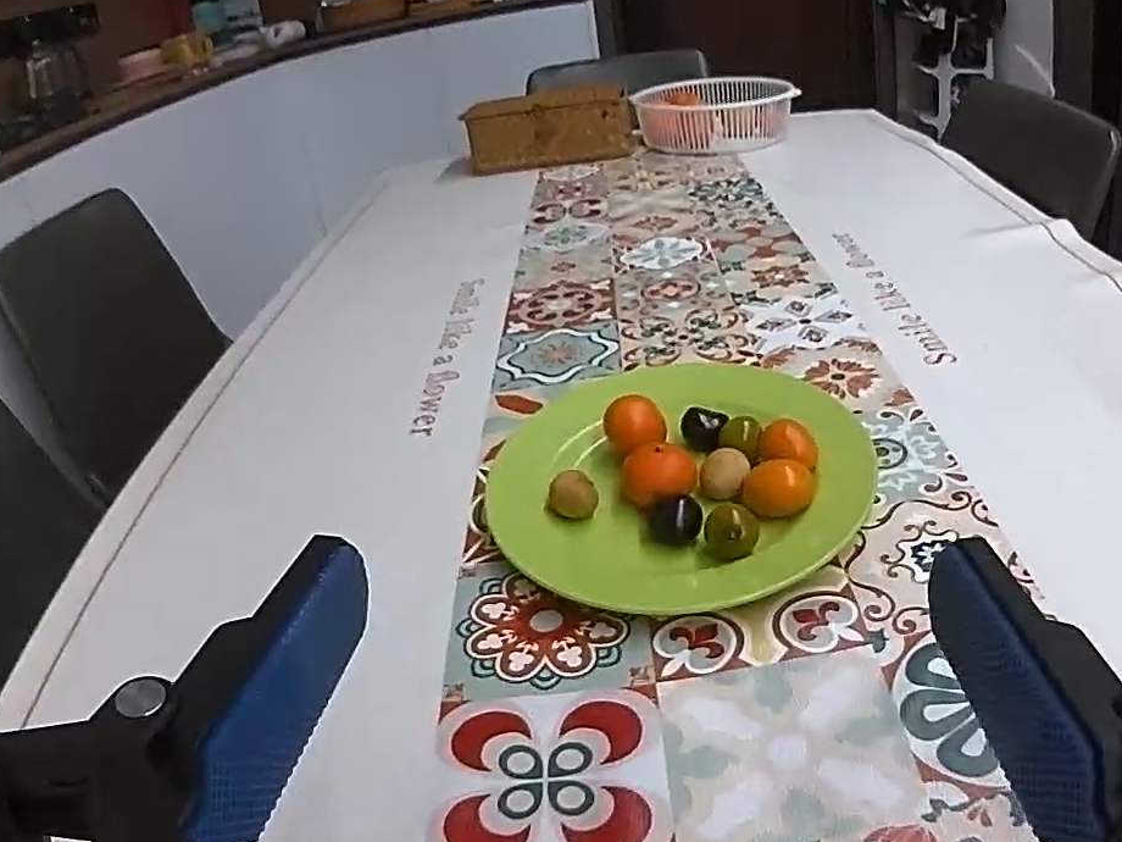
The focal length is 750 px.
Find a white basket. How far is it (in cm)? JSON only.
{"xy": [715, 110], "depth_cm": 105.0}
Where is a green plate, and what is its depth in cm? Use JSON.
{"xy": [828, 547], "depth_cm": 34.8}
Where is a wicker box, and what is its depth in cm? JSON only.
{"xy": [548, 128], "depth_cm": 111.3}
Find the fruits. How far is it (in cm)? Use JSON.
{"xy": [728, 475], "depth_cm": 40.2}
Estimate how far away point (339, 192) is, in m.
2.050
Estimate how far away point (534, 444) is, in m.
0.455
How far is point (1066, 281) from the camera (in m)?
0.613
